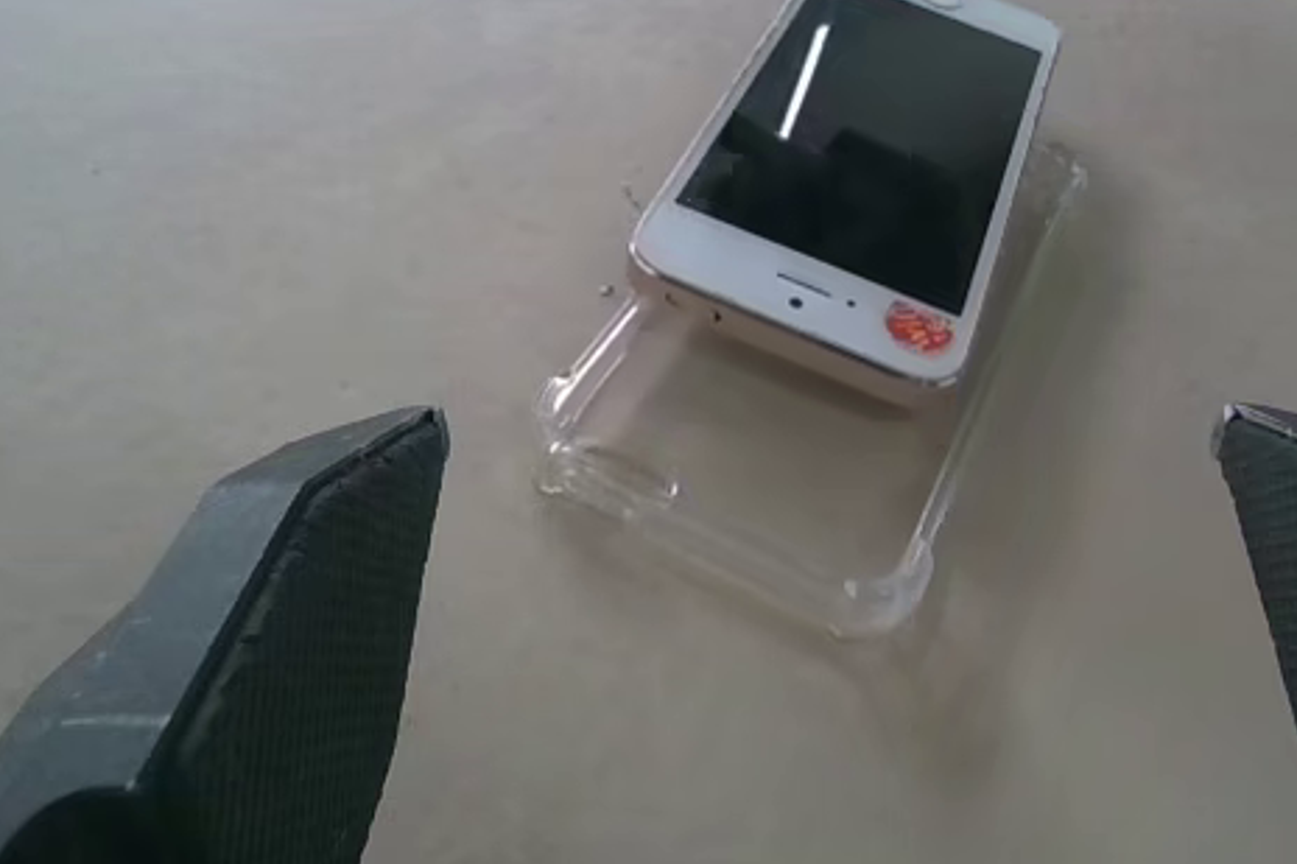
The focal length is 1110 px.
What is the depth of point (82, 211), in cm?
18.0
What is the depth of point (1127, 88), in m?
0.252
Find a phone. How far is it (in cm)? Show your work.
Position in the image: (828, 222)
Endpoints: (717, 109), (1005, 224)
Span in the image = √((1005 - 717)² + (224 - 109)²) = 310 px
True span ≈ 5.6 cm
Distance = focal length × true span / span in the image = 1110 × 5.6 / 310 = 20.1 cm
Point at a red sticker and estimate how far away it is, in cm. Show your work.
Position in the image: (915, 328)
Endpoints: (886, 313), (949, 344)
Span in the image = √((949 - 886)² + (344 - 313)²) = 70 px
True span ≈ 1.1 cm
Distance = focal length × true span / span in the image = 1110 × 1.1 / 70 = 17.4 cm
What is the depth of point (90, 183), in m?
0.185
